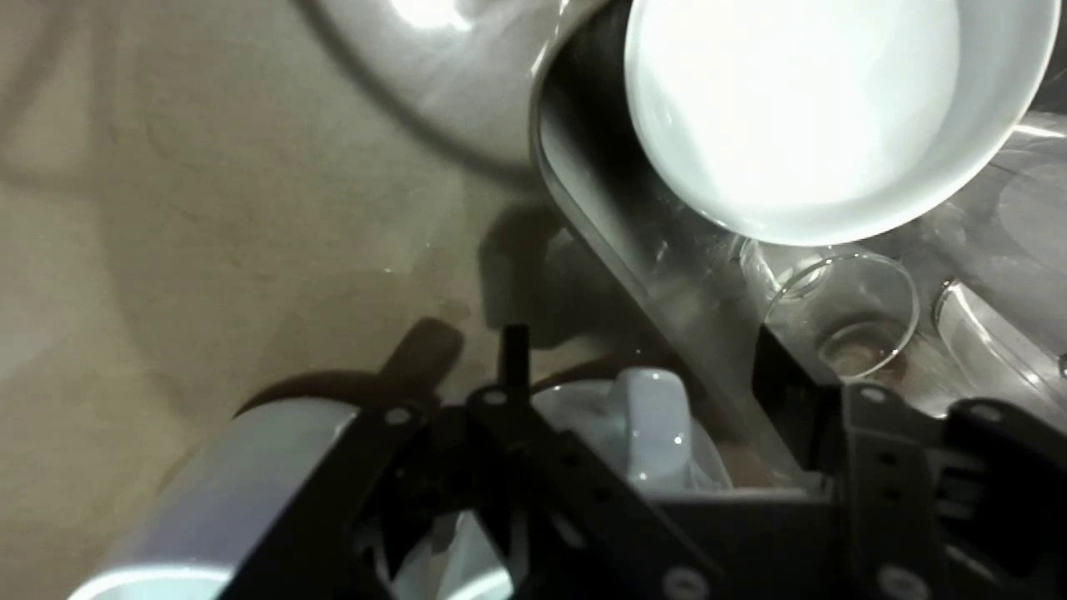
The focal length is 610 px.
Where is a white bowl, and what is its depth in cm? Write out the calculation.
Position in the image: (824, 109)
Endpoints: (633, 122), (1016, 122)
Apparent size = 1016 - 633 = 383 px
True size ~ 15.5 cm
Depth = focal length * true size / apparent size = 610 * 15.5 / 383 = 24.7 cm
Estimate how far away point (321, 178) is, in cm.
16.3
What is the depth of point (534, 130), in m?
0.155
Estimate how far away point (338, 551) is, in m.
0.084
